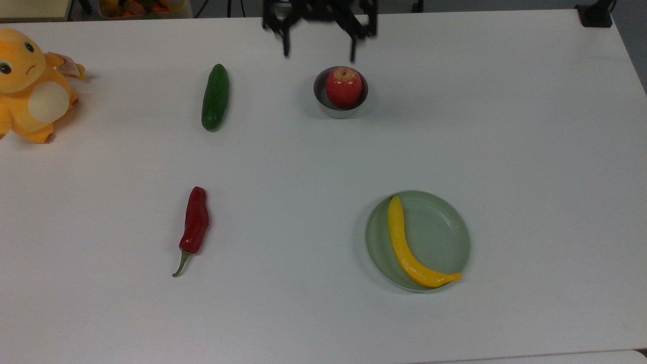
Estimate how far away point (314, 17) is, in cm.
57.8
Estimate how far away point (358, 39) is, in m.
0.594
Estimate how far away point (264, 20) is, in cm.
58.9
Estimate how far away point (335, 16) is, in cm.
56.6
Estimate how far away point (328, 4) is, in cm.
55.2
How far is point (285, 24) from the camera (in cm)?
59.0
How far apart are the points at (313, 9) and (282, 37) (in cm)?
6.3
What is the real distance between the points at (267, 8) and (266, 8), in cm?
0.1
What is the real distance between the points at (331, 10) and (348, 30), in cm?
4.0
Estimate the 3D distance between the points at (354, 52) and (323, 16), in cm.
6.9
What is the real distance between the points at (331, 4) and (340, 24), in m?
0.031
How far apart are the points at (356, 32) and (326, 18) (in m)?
0.044
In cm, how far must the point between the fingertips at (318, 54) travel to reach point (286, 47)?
4.6
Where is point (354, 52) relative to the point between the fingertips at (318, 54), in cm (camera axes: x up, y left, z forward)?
-0.2, -4.9, -1.8
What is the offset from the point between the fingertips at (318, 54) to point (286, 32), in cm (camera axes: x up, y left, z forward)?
2.2, 4.3, -3.0
